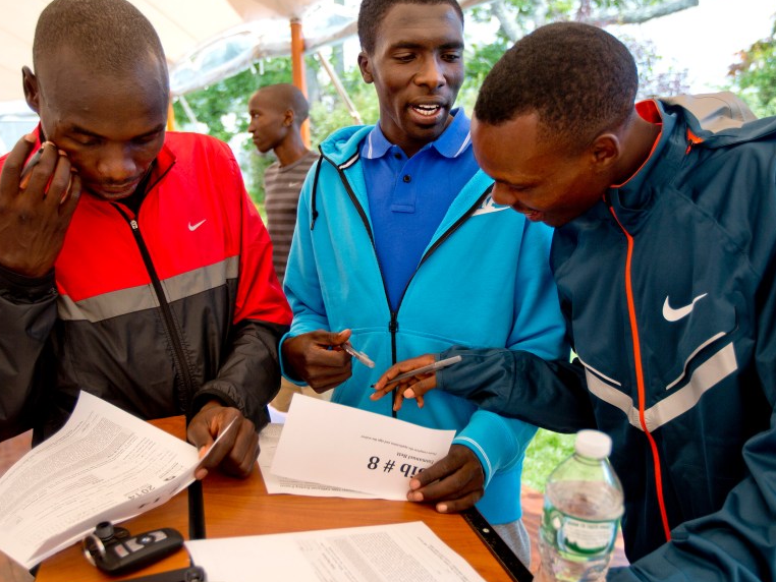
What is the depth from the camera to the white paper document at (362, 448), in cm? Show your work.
Edges: (285, 415), (446, 455)
Real size across the view ~ 28.8 cm
Size in the image = sqrt((446 - 285)**2 + (455 - 415)**2) = 166 px
Focal length ~ 630 px
Distance from the camera = focal length * real size / size in the image = 630 * 28.8 / 166 = 109.3 cm
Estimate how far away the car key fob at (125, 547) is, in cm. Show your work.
Edges: (82, 541), (180, 550)
Real size across the view ~ 13.4 cm
Size in the image = sqrt((180 - 82)**2 + (550 - 541)**2) = 98 px
Distance from the camera = focal length * real size / size in the image = 630 * 13.4 / 98 = 86.1 cm
